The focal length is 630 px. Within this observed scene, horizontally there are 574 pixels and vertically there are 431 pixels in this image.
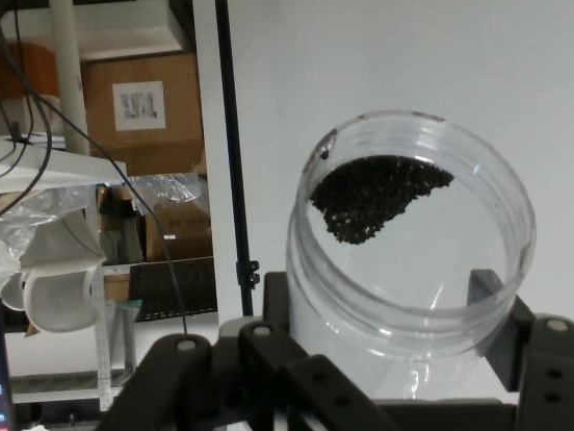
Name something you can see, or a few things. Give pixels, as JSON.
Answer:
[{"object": "cup", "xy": [412, 255]}]

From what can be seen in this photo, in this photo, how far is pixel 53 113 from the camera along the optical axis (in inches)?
45.84

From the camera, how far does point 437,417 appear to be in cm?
11.4

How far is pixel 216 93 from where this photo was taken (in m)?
1.106

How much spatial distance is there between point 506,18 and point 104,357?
2027 mm

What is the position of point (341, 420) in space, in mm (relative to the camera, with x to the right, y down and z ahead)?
(9, 34, 103)

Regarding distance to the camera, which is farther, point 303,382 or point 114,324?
point 114,324

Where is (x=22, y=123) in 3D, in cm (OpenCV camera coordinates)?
(-48.3, -16.8, 116.2)

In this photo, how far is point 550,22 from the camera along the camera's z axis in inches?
40.87

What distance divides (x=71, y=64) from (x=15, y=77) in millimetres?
139

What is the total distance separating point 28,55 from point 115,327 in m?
1.654

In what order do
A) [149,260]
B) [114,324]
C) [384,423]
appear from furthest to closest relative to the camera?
1. [114,324]
2. [149,260]
3. [384,423]

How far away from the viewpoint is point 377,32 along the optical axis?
1083mm

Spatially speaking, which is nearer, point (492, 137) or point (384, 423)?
point (384, 423)

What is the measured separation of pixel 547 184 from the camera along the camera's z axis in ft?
3.499

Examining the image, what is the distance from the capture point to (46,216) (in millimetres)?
1514

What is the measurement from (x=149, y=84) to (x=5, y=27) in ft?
0.895

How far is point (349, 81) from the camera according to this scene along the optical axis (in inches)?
43.23
